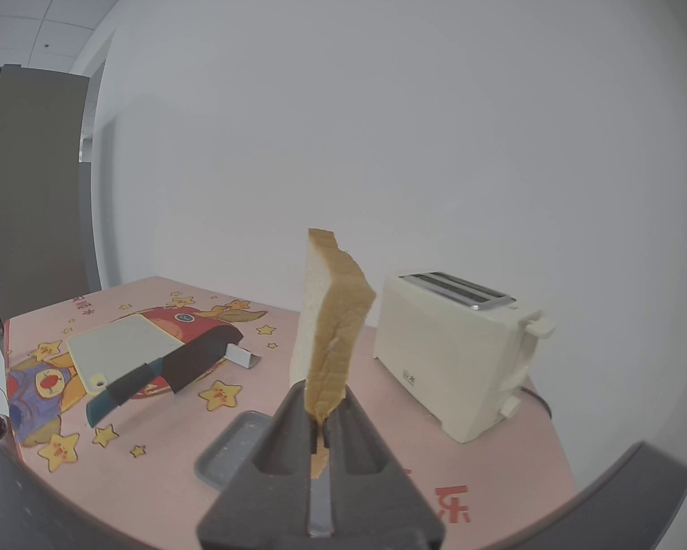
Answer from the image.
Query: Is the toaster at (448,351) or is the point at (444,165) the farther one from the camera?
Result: The point at (444,165) is the farther one.
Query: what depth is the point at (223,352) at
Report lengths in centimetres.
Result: Estimated at 35.1 cm.
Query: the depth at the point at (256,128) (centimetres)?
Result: Around 48.7 cm.
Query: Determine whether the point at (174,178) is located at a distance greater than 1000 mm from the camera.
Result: no
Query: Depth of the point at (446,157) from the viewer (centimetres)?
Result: That's 39.2 cm.
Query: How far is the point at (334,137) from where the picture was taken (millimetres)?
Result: That's 442 mm.
